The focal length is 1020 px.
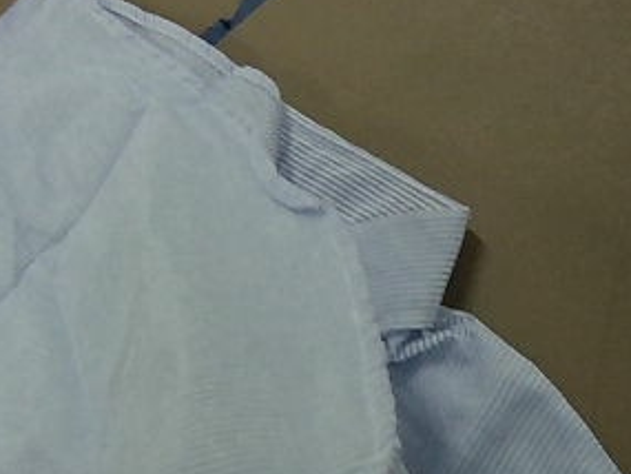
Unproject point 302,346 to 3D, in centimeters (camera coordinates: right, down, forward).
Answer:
(-0.4, 3.2, 30.1)

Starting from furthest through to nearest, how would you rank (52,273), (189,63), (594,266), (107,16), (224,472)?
1. (107,16)
2. (189,63)
3. (52,273)
4. (594,266)
5. (224,472)

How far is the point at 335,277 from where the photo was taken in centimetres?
32.0

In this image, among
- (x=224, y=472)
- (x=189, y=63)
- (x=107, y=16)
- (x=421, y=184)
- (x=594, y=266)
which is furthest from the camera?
(x=107, y=16)

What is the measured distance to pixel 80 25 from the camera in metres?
0.49

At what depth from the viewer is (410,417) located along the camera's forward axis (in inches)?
13.88

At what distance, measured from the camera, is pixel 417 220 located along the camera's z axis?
37.7 cm

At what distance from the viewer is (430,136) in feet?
1.32

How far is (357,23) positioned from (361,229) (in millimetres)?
101

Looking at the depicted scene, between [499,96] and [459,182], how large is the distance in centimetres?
3.7

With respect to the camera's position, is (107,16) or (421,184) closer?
(421,184)

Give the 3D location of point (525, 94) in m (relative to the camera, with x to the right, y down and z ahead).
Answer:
(0.079, -0.054, 0.390)

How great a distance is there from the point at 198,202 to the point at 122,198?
4.2 centimetres

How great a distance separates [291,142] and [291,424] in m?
0.16

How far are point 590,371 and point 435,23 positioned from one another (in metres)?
0.16

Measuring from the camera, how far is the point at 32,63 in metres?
0.49

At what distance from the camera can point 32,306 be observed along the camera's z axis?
1.354 ft

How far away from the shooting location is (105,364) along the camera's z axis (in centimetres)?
37.8

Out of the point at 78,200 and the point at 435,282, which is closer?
the point at 435,282

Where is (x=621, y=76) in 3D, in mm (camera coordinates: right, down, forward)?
(111, -58, 376)

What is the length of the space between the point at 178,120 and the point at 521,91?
0.14m

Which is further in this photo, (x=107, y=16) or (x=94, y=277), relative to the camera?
(x=107, y=16)

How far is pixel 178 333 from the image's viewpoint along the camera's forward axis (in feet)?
1.14
